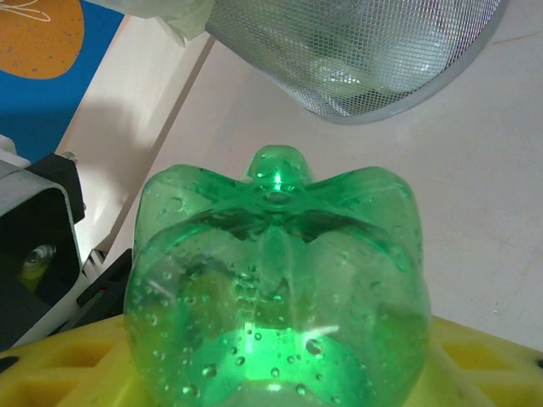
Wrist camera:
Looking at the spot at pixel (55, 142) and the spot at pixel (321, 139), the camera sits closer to the spot at pixel (321, 139).
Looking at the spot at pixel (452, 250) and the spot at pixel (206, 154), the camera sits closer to the spot at pixel (452, 250).
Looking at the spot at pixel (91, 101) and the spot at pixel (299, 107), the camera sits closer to the spot at pixel (299, 107).
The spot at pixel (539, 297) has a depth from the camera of 190mm.
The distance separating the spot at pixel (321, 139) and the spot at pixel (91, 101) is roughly 411mm.
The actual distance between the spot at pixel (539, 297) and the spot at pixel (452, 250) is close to 52mm.
